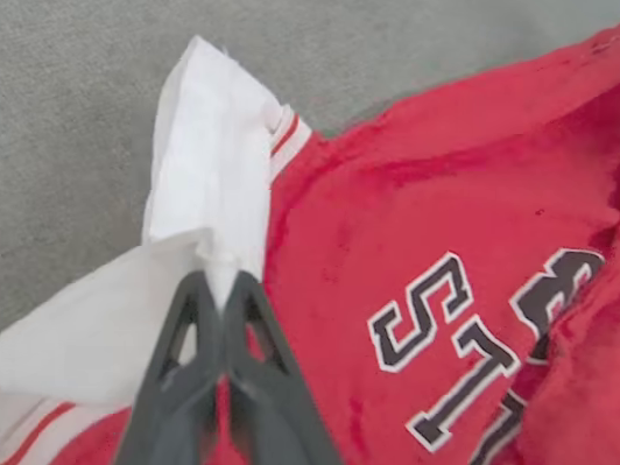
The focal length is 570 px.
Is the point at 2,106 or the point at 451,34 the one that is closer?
the point at 2,106

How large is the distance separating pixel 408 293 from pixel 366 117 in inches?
4.23

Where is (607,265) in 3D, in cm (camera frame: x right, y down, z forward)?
(15.6, 1.7, 32.9)

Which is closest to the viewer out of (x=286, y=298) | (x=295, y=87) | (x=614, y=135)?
(x=286, y=298)

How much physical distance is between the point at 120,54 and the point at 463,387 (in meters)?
0.218

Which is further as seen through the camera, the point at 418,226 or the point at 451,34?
the point at 451,34

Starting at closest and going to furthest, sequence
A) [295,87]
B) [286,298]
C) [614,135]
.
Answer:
1. [286,298]
2. [295,87]
3. [614,135]

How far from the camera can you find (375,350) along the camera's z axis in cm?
24.2

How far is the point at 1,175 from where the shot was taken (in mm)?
213

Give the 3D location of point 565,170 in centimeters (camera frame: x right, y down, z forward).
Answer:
(14.7, -3.7, 35.6)

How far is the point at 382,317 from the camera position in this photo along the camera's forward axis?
0.249 meters

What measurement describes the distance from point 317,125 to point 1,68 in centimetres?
15.5

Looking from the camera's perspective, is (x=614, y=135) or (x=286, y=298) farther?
(x=614, y=135)

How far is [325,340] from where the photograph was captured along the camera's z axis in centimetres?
23.0

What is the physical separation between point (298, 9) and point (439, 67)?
0.098 m

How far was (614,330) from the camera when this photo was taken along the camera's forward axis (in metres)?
0.300

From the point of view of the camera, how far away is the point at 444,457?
23.9 cm

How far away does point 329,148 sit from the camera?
26.4 centimetres

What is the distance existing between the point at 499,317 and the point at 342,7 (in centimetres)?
20.6

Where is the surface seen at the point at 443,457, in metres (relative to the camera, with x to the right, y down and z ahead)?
(0.051, 0.088, 0.239)

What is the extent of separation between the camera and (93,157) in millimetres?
235

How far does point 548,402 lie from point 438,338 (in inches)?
2.14

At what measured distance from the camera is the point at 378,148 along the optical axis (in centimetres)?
27.7
